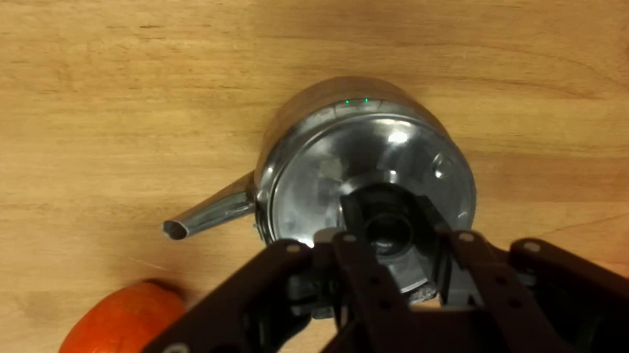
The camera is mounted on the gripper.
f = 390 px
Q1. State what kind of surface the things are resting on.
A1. A light wooden surface

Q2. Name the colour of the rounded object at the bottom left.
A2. Orange-red

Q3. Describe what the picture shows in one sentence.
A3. A black gripper is over a shiny metal kettle with a spout, with a rounded orange-red object partly in view at the lower left.

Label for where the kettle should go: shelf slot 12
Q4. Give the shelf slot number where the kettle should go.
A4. 12

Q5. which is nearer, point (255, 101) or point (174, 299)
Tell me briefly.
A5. I'd say point (255, 101).

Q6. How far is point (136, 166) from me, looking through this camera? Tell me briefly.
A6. 0.257 meters, roughly.

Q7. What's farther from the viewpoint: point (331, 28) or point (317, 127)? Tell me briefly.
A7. I think point (331, 28).

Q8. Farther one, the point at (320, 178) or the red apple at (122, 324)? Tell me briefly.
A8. The red apple lies farther out.

